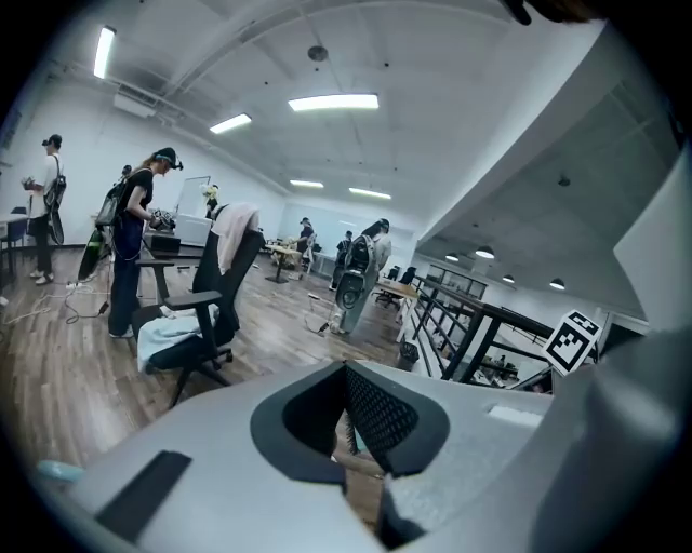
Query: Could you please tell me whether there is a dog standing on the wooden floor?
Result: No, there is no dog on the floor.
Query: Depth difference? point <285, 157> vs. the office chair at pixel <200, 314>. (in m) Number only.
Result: 4.12
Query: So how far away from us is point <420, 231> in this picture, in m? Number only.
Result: 4.82
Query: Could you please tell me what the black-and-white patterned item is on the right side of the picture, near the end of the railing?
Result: It is a printed visual marker, similar to a QR code.
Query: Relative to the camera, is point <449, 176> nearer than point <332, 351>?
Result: no
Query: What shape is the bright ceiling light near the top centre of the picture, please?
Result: A long, thin rectangle.
